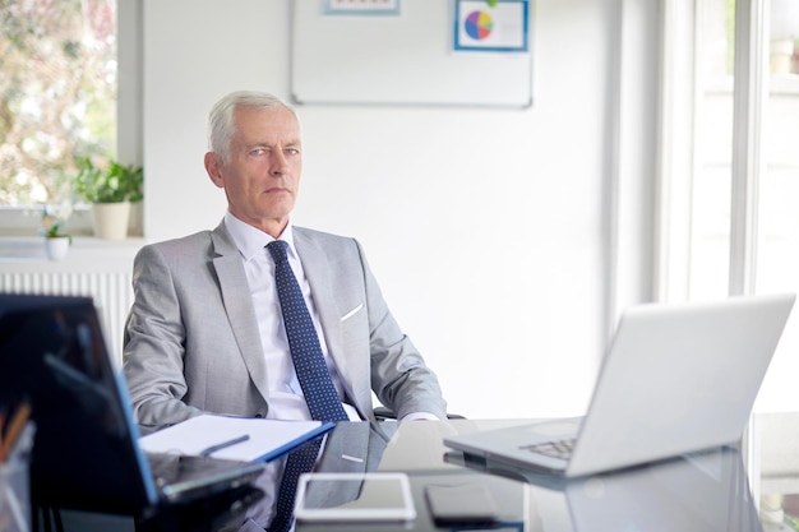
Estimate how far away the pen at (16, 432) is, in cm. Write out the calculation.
Edges: (30, 405), (0, 462)
Actual span across the line of sight ≈ 7.0 cm
Apparent span = √((30 − 0)² + (462 − 405)²) = 64 px
Focal length ≈ 1040 px
Distance from the camera = focal length × actual span / apparent span = 1040 × 7.0 / 64 = 113.8 cm
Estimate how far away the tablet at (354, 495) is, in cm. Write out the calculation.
Edges: (295, 499), (413, 498)
Actual span across the line of sight ≈ 15.4 cm
Apparent span = √((413 − 295)² + (499 − 498)²) = 118 px
Distance from the camera = focal length × actual span / apparent span = 1040 × 15.4 / 118 = 135.7 cm
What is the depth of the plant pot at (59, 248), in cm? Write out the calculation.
Edges: (45, 246), (70, 246)
Actual span across the line of sight ≈ 9.5 cm
Apparent span = 70 − 45 = 25 px
Distance from the camera = focal length × actual span / apparent span = 1040 × 9.5 / 25 = 395.2 cm
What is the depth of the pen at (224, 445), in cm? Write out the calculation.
Edges: (200, 455), (249, 435)
Actual span across the line of sight ≈ 8.1 cm
Apparent span = √((249 − 200)² + (455 − 435)²) = 53 px
Distance from the camera = focal length × actual span / apparent span = 1040 × 8.1 / 53 = 158.9 cm
